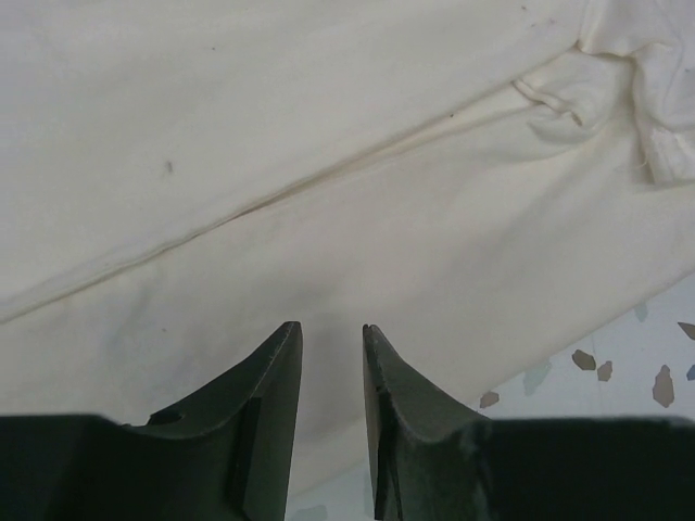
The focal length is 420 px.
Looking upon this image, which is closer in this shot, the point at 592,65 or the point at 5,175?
the point at 5,175

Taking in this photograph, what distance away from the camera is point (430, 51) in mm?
190

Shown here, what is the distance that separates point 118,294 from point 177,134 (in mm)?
72

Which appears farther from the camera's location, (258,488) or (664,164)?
(664,164)

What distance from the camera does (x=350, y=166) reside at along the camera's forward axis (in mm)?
186

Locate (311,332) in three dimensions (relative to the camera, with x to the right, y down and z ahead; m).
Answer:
(-0.019, 0.030, 0.186)

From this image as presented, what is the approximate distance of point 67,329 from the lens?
17.3 centimetres

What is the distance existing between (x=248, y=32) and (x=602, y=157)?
173 mm

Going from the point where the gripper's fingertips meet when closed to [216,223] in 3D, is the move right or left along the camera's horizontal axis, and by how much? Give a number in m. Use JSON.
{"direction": "left", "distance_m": 0.050}

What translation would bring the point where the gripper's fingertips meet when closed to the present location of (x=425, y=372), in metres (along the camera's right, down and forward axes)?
(0.040, 0.025, 0.045)

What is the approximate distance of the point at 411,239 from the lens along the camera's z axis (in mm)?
191

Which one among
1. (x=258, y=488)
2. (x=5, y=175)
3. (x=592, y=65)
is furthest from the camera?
(x=592, y=65)

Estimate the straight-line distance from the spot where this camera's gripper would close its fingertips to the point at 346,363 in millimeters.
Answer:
45

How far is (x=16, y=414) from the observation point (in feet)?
0.58

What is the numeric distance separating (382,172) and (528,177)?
0.228 feet

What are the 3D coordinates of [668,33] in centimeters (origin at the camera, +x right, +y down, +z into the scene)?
(15.3, -11.3, 20.5)

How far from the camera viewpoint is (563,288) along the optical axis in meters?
0.20

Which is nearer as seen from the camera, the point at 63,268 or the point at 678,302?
the point at 63,268

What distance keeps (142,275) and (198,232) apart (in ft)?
0.10

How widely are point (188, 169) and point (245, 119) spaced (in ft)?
0.11

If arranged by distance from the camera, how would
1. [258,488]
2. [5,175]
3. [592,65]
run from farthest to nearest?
[592,65]
[5,175]
[258,488]

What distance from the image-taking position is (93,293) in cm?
17.4

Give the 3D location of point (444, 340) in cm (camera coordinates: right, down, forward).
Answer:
(4.1, 3.5, 19.4)

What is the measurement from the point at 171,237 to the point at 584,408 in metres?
0.21

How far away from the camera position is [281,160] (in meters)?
0.18

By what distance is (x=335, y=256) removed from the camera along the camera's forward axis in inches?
7.35

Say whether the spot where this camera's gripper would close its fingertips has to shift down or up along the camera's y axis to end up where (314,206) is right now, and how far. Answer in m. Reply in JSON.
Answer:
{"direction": "up", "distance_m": 0.049}
